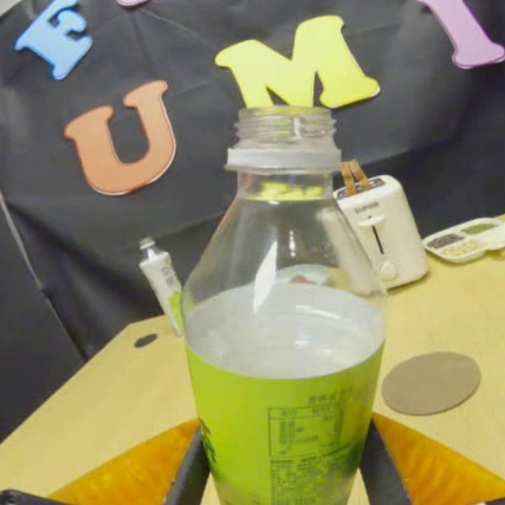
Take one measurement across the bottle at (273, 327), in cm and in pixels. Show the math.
Physical size ≈ 5.6 cm
Endpoints: (183, 327), (384, 327)
Apparent size = 384 − 183 = 201 px
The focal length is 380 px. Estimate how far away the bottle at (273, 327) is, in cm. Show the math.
Distance = focal length × physical size ÷ apparent size = 380 × 5.6 ÷ 201 = 10.6 cm
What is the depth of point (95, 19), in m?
0.734
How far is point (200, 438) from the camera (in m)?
0.125
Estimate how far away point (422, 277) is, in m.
0.552
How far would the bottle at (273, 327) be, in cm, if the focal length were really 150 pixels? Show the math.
Distance = focal length × physical size ÷ apparent size = 150 × 5.6 ÷ 201 = 4.2 cm
